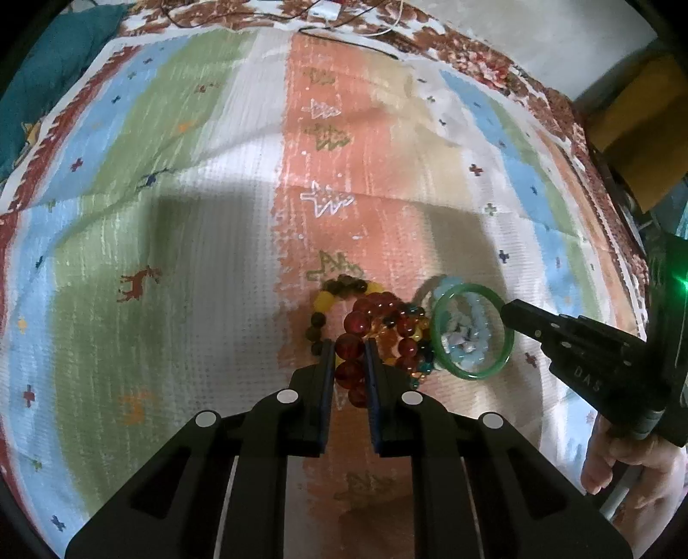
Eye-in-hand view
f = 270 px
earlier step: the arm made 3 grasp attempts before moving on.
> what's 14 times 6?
it's 84
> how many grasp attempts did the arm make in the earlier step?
it made 3 grasp attempts.
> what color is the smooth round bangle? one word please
green
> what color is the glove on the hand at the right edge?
no glove, the hand is bare
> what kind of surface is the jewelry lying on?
it's lying on a striped cloth with little animal shapes on it.
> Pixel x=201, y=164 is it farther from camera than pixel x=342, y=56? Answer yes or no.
No.
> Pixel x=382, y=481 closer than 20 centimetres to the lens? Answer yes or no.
Yes.
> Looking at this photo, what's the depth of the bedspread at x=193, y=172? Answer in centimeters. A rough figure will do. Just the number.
16
